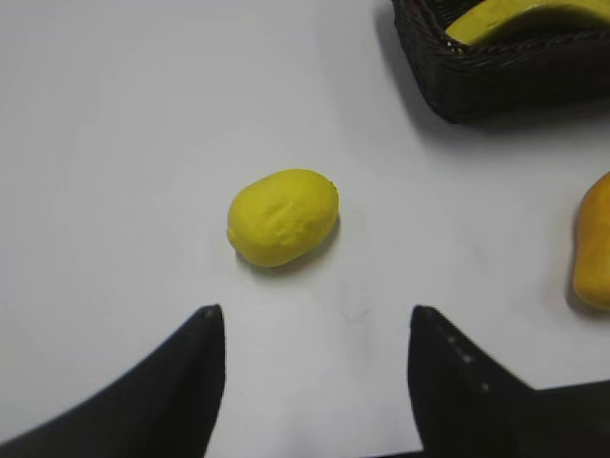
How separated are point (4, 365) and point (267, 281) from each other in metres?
0.19

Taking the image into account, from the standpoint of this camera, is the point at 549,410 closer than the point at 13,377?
Yes

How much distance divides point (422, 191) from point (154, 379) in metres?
0.33

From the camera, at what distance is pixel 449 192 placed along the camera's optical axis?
0.39 meters

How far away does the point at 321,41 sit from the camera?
1.559 ft

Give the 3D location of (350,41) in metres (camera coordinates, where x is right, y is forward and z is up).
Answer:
(0.043, 0.474, 0.176)

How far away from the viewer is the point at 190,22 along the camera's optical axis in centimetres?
49.2

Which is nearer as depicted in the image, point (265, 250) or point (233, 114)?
point (265, 250)

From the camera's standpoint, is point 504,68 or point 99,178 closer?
point 504,68

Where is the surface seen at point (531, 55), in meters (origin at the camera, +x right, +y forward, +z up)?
(0.152, 0.321, 0.109)

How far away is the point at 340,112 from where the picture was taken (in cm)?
43.1

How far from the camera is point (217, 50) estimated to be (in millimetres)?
472

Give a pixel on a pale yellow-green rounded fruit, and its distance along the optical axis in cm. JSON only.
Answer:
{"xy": [283, 216], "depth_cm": 32.2}

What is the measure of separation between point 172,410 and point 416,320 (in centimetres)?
5.8

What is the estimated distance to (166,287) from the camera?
1.160 ft

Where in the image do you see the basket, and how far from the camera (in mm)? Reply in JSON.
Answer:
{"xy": [496, 77], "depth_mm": 347}

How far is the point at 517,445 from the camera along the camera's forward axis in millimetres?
64

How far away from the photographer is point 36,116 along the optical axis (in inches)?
17.12

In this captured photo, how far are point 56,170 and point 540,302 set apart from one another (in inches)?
15.91
